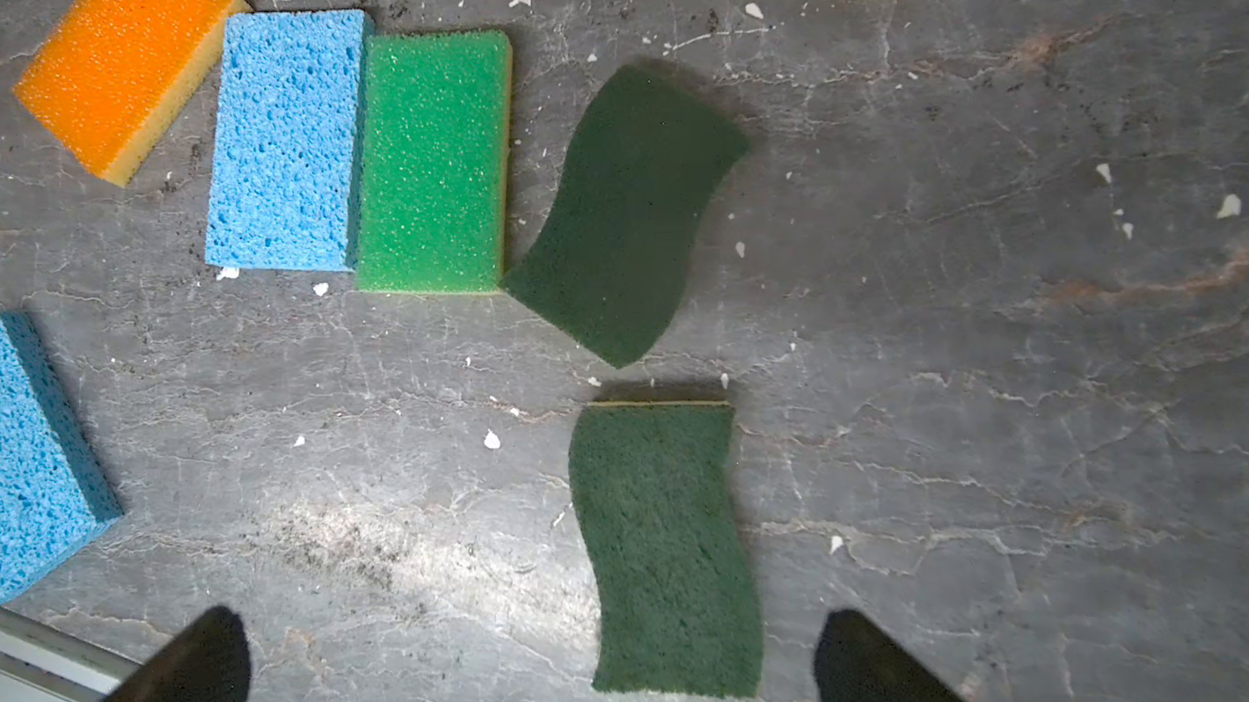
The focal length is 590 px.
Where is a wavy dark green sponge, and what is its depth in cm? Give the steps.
Pixel: (603, 272)
Opposite edges: (570, 335), (687, 93)
Size in the image = √((687 - 570)² + (335 - 93)²) = 269 px
Physical size ≈ 11.0 cm
Distance from the camera = focal length · physical size / size in the image = 590 · 11.0 / 269 = 24.1 cm
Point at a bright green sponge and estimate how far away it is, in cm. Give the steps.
Pixel: (434, 82)
Opposite edges: (428, 292), (438, 34)
Size in the image = √((438 - 428)² + (292 - 34)²) = 258 px
Physical size ≈ 11.3 cm
Distance from the camera = focal length · physical size / size in the image = 590 · 11.3 / 258 = 25.8 cm
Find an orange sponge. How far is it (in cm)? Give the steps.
Pixel: (105, 85)
Opposite edges: (72, 8), (190, 94)
Size in the image = √((190 - 72)² + (94 - 8)²) = 146 px
Physical size ≈ 7.6 cm
Distance from the camera = focal length · physical size / size in the image = 590 · 7.6 / 146 = 30.7 cm
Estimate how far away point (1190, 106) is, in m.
0.25
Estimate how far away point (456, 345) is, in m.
0.29
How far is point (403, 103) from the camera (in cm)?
27.9
